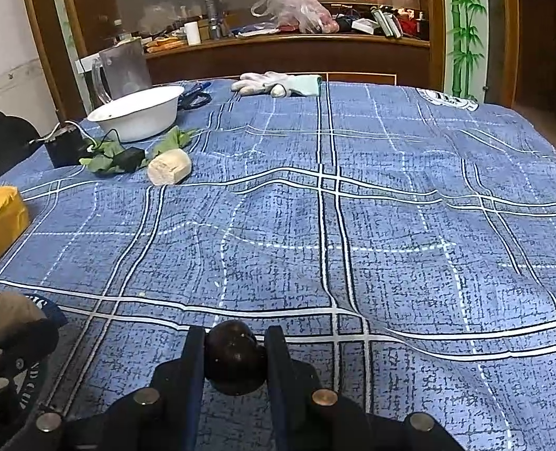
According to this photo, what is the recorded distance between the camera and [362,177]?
292 mm

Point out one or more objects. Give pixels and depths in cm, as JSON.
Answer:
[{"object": "small dark round fruit", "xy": [235, 363], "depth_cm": 10.0}]

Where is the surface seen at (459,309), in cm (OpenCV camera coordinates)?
(11.2, 4.7, 17.0)

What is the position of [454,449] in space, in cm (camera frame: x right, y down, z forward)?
(4.3, 4.9, 5.3)

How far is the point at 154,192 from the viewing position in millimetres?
287

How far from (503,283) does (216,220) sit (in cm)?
21.9

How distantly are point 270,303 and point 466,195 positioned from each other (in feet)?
0.688

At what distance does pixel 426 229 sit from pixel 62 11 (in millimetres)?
1602

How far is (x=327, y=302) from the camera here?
18.0cm

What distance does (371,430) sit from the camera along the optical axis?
0.201ft

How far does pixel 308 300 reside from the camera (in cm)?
18.3

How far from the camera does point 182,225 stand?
0.246 m

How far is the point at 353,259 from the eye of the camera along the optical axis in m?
0.211

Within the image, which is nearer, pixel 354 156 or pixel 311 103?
pixel 354 156

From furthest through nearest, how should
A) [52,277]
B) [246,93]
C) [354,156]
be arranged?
[246,93] > [354,156] > [52,277]

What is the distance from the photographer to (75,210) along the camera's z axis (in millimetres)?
290

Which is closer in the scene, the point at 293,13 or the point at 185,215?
the point at 185,215

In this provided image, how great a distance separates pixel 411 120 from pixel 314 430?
448 millimetres
